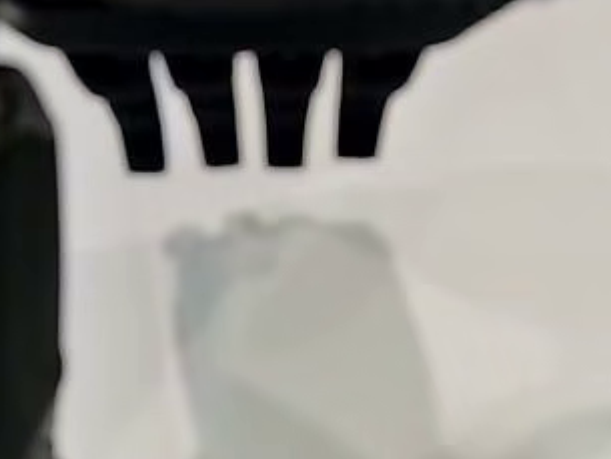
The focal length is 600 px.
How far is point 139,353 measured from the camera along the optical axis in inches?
9.16

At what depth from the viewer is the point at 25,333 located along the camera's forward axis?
8.0cm

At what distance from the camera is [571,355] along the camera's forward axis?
0.724 ft

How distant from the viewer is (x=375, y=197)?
25.2 cm

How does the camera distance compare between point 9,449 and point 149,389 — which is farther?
point 149,389

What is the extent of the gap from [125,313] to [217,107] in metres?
0.148

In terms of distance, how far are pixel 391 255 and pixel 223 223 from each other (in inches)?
2.78

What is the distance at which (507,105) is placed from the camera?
265mm

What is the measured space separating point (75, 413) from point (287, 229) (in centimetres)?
10.6

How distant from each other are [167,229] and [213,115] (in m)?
0.145

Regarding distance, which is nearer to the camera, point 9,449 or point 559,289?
point 9,449

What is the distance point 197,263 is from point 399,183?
90 mm

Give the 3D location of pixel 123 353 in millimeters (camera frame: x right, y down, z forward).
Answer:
(-70, 47, 233)

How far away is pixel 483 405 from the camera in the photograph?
218mm

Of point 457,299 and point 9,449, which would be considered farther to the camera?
point 457,299

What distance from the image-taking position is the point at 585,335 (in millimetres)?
222

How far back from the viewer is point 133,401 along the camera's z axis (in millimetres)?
226

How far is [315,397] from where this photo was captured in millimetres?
221

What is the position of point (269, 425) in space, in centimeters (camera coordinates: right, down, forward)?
(-1.3, 6.9, 21.9)

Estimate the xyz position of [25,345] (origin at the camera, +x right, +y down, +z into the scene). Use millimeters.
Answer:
(-38, 15, 81)

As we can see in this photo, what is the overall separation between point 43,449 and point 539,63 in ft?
0.837
